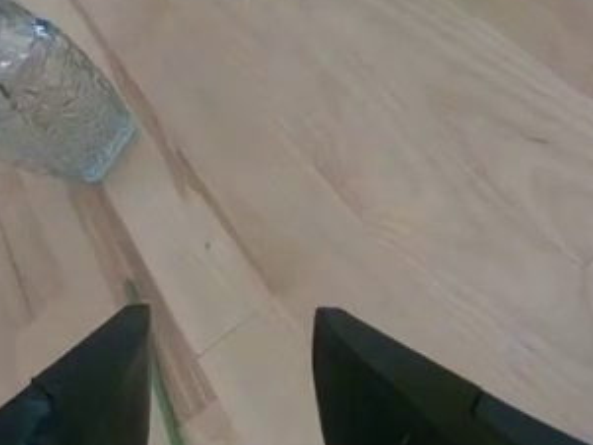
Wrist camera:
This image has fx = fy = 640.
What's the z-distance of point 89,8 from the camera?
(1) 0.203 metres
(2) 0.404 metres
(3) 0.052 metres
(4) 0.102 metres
(2) 0.404 metres
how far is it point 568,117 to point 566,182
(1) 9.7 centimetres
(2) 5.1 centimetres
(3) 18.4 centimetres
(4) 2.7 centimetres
(4) 2.7 centimetres
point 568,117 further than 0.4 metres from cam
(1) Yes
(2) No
(2) No
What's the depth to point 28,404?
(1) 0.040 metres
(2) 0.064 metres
(2) 0.064 metres
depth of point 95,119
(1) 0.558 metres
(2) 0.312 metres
(2) 0.312 metres
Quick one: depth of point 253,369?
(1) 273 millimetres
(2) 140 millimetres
(1) 273 millimetres
